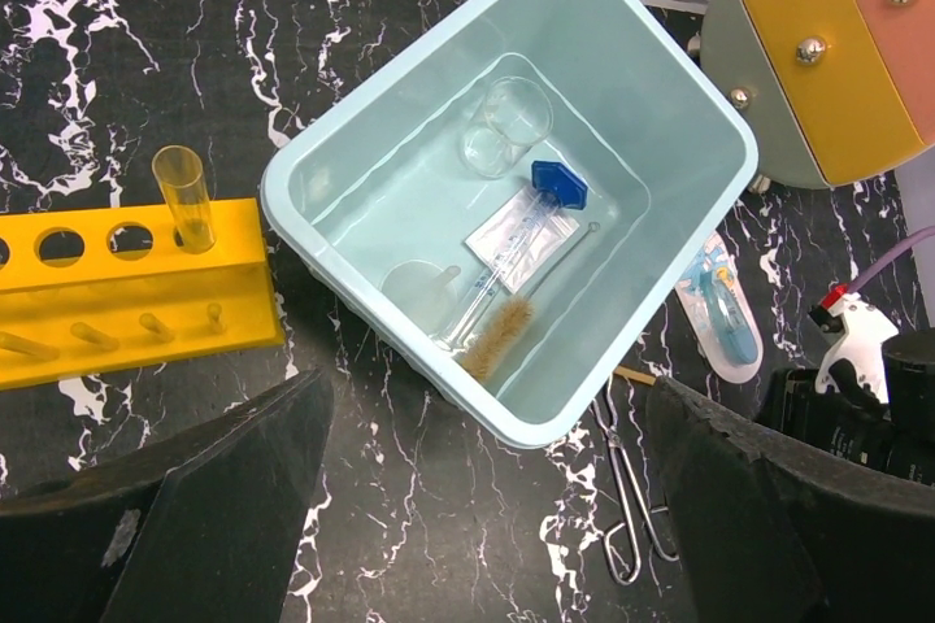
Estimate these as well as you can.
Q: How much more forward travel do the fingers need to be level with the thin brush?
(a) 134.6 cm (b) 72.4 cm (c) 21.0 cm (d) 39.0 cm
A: (c)
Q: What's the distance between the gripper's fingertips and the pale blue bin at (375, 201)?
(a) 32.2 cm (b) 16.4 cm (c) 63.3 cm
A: (a)
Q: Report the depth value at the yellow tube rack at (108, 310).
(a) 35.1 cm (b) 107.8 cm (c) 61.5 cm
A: (a)
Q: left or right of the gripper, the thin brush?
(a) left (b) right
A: (b)
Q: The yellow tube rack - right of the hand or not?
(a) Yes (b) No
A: (b)
